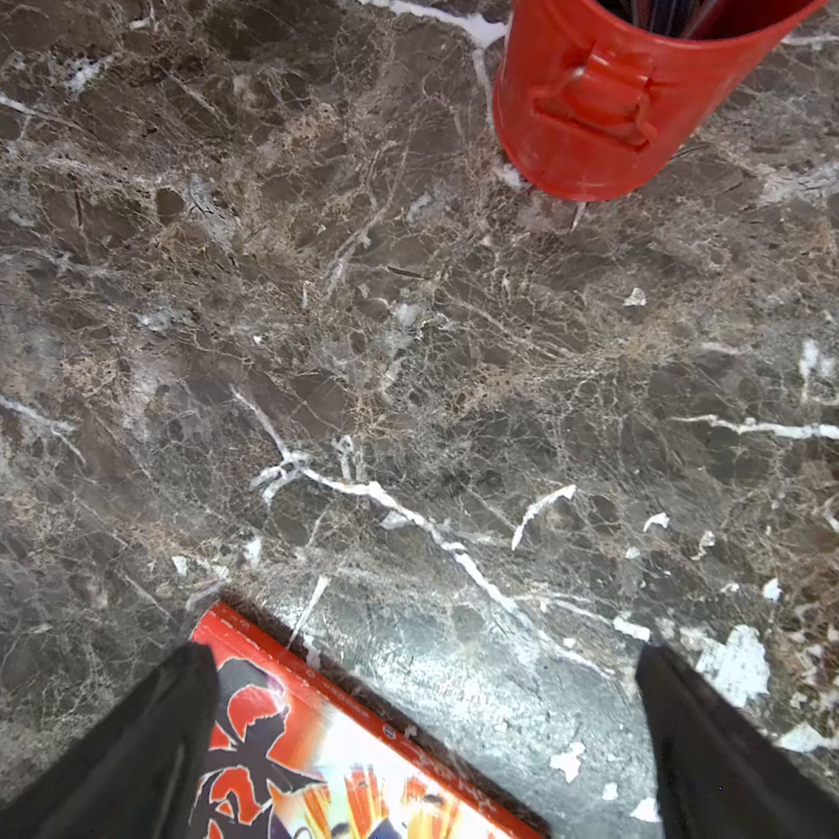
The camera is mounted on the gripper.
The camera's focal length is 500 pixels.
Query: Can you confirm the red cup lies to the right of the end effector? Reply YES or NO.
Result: YES
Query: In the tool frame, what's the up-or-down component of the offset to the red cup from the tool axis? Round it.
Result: up by 9 centimeters
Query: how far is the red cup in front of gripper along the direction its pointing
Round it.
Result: 11 centimeters
